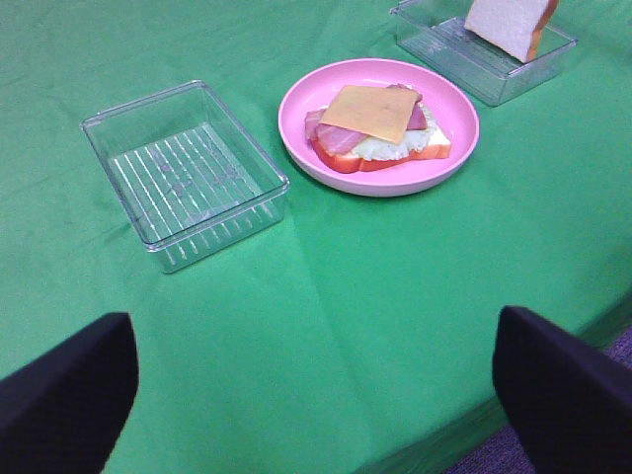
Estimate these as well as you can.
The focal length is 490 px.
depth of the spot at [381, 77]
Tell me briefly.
That's 23.0 in.
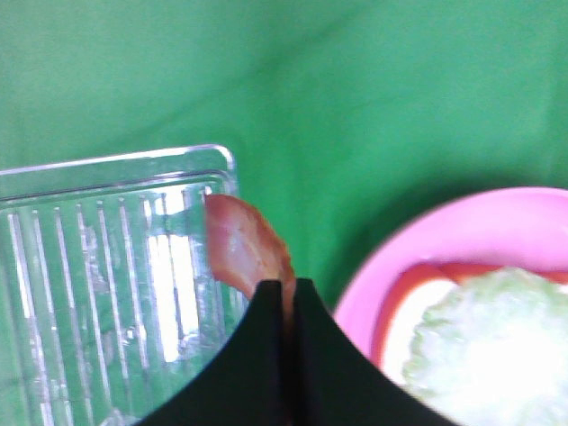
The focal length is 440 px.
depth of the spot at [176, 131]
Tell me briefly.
That's 9.2 in.
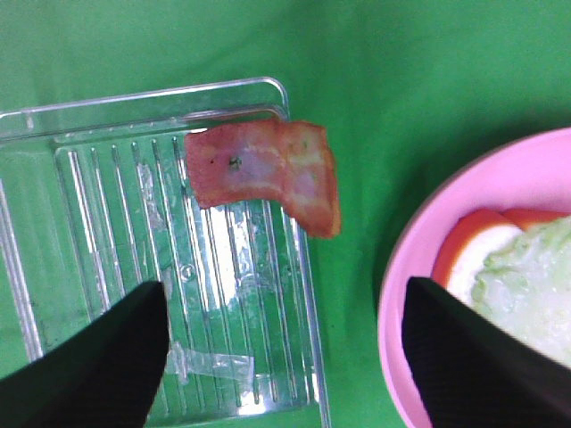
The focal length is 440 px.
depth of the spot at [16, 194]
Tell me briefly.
That's 9.5 in.
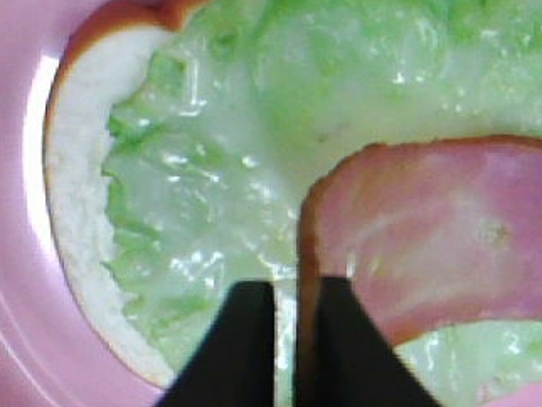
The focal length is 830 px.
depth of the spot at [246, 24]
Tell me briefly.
That's 6.5 in.
